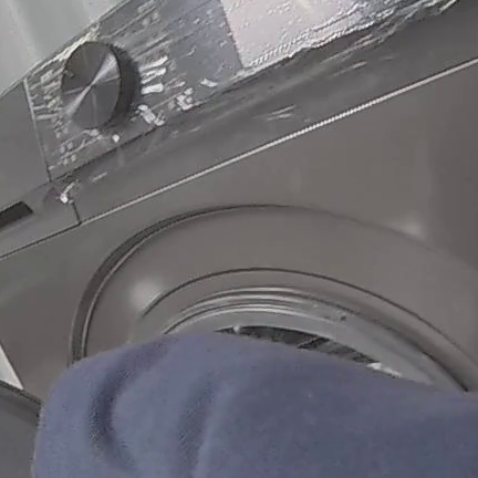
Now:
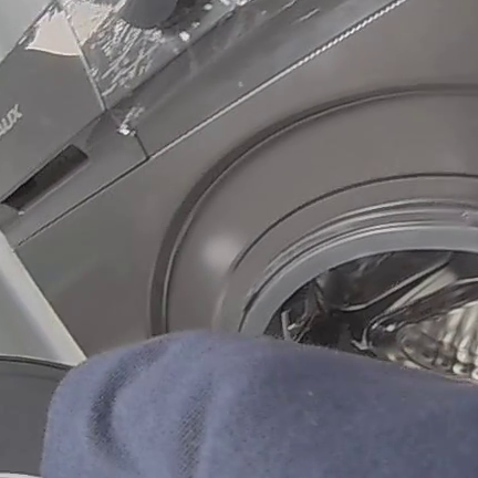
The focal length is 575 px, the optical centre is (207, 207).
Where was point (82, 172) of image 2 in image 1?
[27, 223]
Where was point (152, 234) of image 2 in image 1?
[78, 283]
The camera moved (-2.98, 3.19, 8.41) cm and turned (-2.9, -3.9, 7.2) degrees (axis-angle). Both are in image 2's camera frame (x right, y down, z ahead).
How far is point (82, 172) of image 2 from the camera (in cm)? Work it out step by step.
In image 1: (27, 223)
Lens distortion: too large to triangulate
Depth by eye ≈ 40.1 cm
